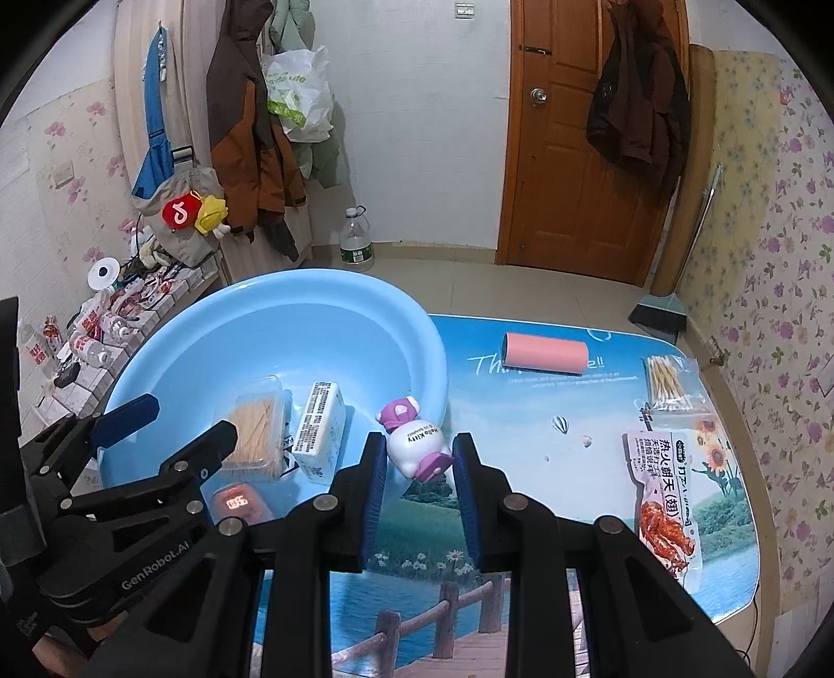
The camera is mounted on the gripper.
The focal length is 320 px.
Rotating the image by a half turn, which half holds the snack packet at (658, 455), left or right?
left

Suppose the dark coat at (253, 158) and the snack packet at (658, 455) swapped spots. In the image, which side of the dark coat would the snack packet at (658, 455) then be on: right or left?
left

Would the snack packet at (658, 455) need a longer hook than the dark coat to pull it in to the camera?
no

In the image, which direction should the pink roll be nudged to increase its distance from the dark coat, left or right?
right

